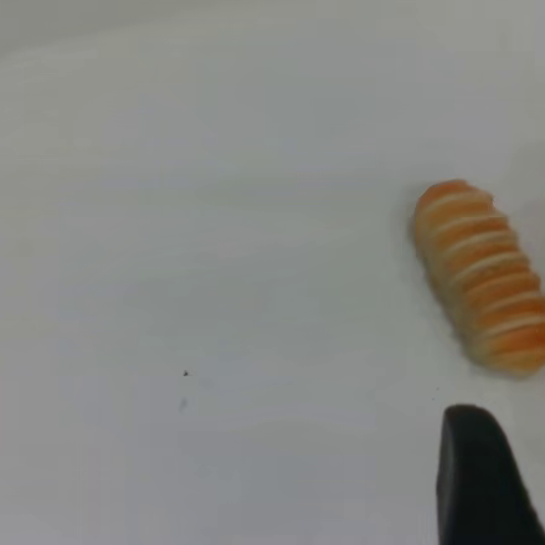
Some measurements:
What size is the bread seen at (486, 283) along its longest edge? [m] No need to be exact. 0.15
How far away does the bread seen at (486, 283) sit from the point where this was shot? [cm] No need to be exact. 50
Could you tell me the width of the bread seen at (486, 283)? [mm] 64
